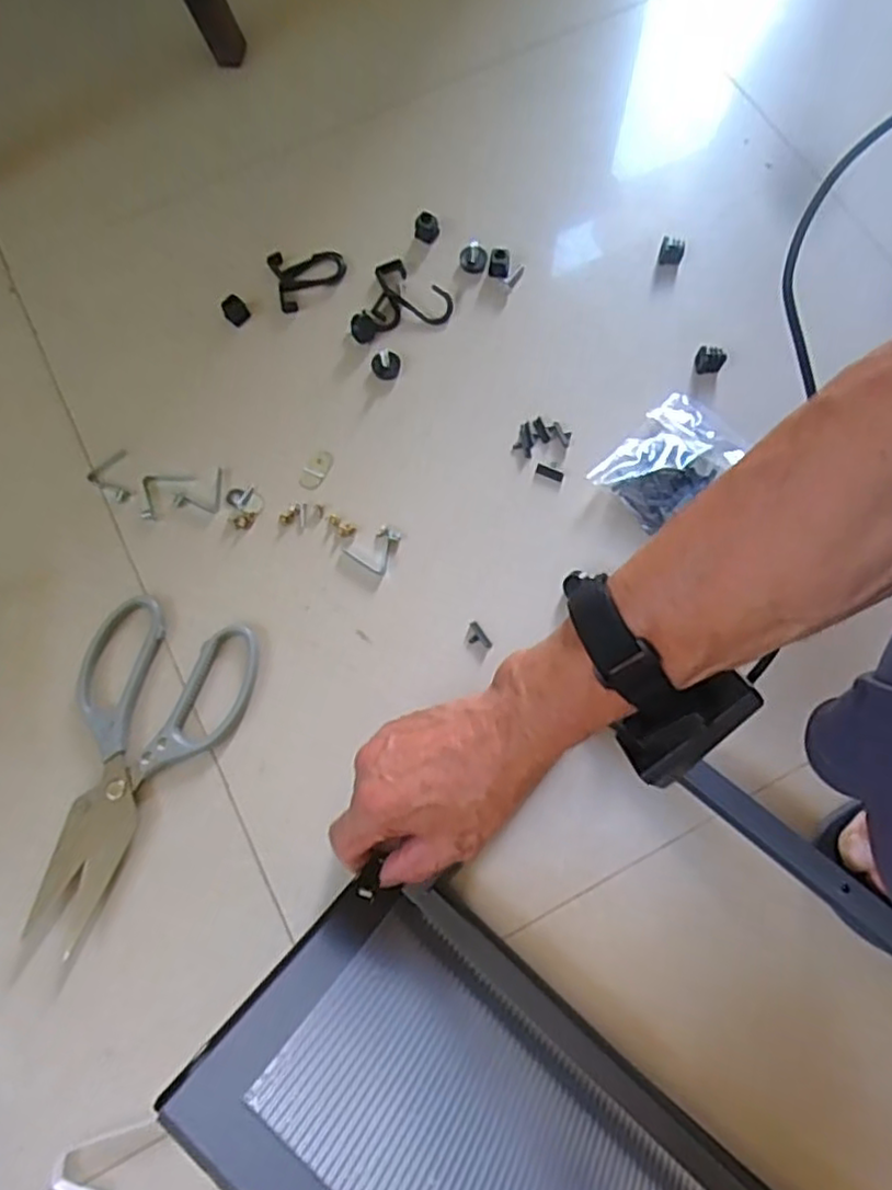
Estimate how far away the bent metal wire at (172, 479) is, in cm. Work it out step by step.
Edge pixels: (141, 481), (196, 481)
Real size ≈ 3.8 cm
Apparent size = 196 - 141 = 55 px
Focal length ≈ 730 px
Depth = focal length × real size / apparent size = 730 × 3.8 / 55 = 50.4 cm
